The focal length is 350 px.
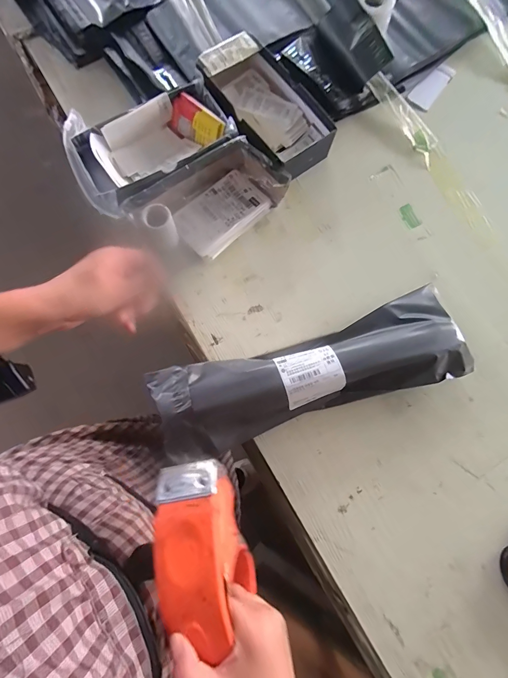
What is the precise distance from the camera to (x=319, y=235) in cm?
54.8

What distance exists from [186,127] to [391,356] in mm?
461

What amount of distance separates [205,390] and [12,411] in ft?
2.438

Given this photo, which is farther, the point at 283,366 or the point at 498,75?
the point at 498,75

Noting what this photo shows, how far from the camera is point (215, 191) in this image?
21.40 inches

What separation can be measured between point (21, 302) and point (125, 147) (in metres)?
0.353

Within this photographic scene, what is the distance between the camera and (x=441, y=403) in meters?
0.491

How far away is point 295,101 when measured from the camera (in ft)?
1.804

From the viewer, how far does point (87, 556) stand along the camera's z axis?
27.1 centimetres

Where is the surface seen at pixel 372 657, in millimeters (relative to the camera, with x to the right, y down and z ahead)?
(146, 392, 428)

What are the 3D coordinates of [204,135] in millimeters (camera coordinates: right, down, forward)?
(-76, -310, 533)

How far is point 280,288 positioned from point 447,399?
0.286 m

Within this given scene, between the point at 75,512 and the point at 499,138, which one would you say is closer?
the point at 75,512

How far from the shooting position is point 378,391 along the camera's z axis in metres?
0.470

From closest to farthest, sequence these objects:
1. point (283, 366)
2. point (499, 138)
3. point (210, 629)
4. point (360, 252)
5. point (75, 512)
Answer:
1. point (210, 629)
2. point (75, 512)
3. point (283, 366)
4. point (360, 252)
5. point (499, 138)

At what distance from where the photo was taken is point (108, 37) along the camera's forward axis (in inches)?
23.11

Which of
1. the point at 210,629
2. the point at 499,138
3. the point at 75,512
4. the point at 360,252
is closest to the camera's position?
the point at 210,629

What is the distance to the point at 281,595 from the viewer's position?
3.979 feet

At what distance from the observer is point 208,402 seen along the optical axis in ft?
1.396

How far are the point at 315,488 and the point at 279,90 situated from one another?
60.0 centimetres

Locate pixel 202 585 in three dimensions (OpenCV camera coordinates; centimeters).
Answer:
(-4.0, 19.3, 27.3)

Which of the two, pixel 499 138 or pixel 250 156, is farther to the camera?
pixel 499 138

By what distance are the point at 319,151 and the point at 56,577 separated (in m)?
0.585
